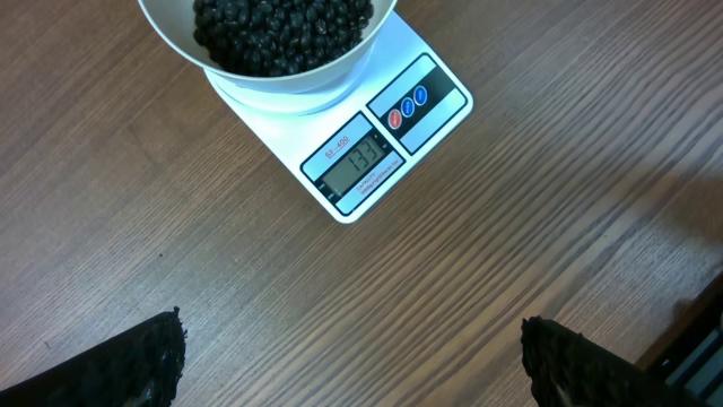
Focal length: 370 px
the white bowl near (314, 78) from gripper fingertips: 18 centimeters
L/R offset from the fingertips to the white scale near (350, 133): left by 1 centimeter
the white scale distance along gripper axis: 22 centimeters
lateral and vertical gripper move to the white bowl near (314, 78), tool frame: left by 3 centimeters and up by 4 centimeters
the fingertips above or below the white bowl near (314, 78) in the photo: below
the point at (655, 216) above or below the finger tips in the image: above
